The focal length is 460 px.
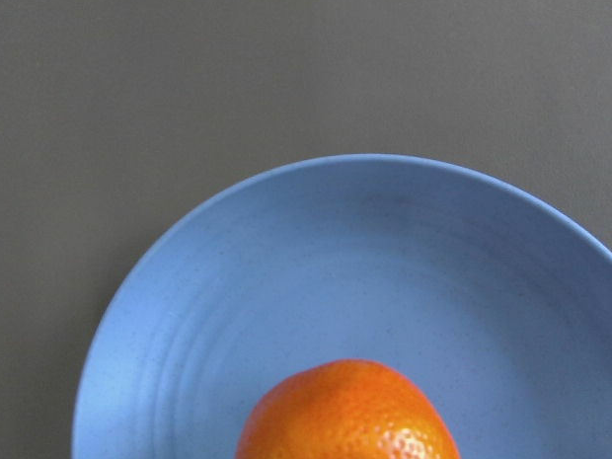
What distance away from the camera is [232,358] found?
0.194 meters

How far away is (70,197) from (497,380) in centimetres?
20.5

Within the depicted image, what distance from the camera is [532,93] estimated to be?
18.1cm

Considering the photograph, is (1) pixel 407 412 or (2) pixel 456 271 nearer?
(1) pixel 407 412

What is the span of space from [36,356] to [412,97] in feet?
0.694

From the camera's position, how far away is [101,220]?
215mm

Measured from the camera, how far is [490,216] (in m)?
0.163

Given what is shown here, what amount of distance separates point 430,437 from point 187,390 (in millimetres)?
109

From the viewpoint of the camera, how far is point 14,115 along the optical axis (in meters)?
0.227

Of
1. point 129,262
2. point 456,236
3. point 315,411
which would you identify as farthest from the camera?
point 129,262

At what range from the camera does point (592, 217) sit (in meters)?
0.175

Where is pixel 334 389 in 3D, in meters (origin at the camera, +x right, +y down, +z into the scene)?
(0.008, 0.045, 0.129)

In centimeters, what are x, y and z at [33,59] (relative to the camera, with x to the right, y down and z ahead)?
(-13.6, -8.5, 22.7)

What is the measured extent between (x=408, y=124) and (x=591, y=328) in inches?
3.99

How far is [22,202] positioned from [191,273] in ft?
0.351

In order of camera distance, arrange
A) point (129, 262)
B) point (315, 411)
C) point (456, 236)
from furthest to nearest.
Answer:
point (129, 262)
point (456, 236)
point (315, 411)

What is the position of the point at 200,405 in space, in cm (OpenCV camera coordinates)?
(-4.5, 7.5, 19.4)

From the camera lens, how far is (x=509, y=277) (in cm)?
17.0

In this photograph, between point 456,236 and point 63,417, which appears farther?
point 63,417

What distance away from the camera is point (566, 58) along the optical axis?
0.589ft

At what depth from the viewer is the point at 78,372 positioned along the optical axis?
0.215 m

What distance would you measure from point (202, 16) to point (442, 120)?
0.119 m

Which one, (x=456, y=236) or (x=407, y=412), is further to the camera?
(x=456, y=236)
